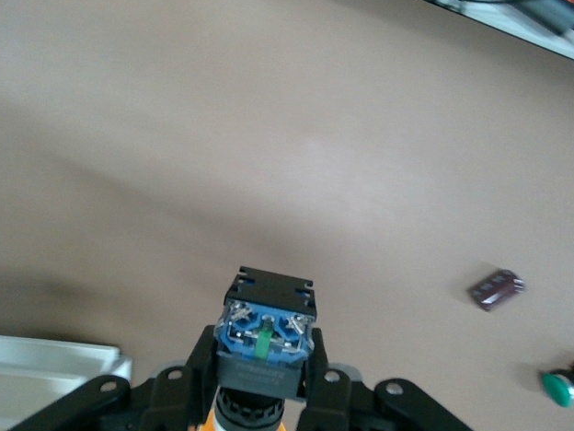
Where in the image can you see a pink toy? pink toy not found
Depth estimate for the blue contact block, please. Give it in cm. 13.0 centimetres
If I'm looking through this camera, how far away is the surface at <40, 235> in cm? 46.6 centimetres
